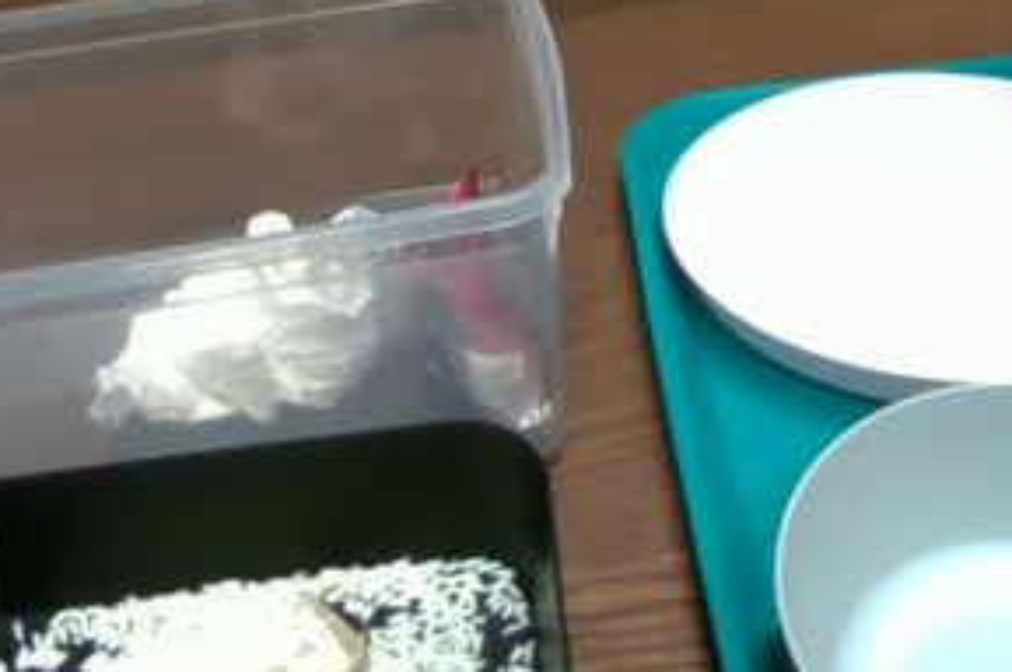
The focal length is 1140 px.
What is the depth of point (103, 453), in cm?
29.8
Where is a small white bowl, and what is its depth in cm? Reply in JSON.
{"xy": [954, 505], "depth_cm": 27.1}
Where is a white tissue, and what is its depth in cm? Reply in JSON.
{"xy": [253, 341], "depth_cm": 28.3}
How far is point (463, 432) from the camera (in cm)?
28.3
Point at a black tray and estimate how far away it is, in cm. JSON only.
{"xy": [138, 530], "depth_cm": 28.7}
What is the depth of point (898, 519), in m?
0.27
